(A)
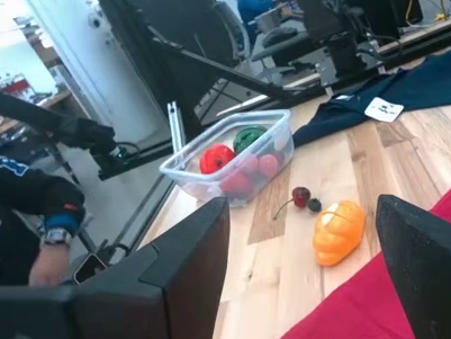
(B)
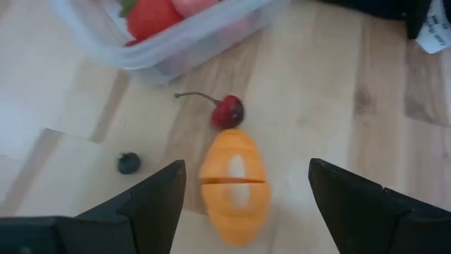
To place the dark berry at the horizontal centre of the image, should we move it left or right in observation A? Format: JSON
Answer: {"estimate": "left"}
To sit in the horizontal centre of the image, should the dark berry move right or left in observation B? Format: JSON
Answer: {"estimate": "right"}
